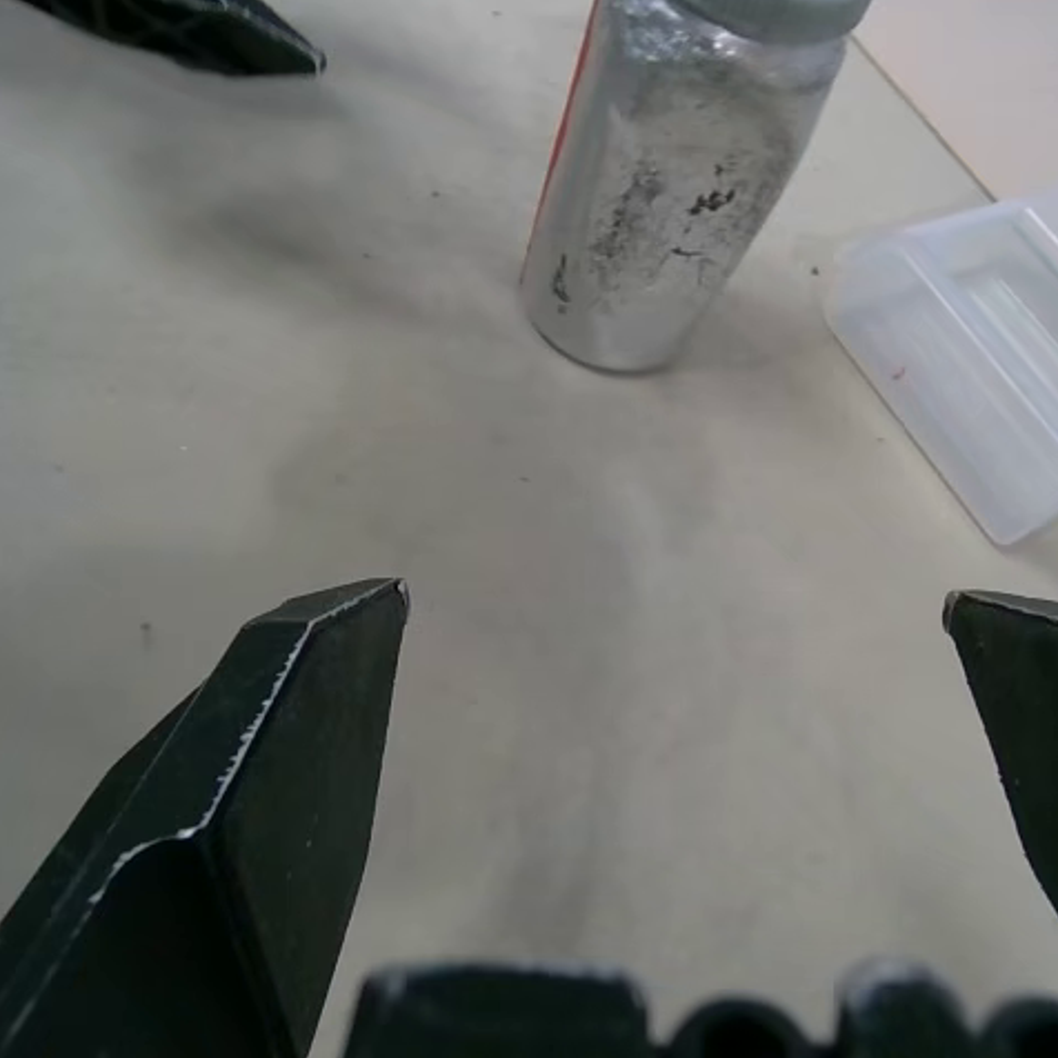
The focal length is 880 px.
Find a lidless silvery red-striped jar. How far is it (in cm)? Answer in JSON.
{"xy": [696, 87], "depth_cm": 17.8}
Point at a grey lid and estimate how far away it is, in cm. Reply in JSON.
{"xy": [801, 25], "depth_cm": 16.8}
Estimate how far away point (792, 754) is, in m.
0.202
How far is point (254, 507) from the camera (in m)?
0.197
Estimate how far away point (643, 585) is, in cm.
21.5
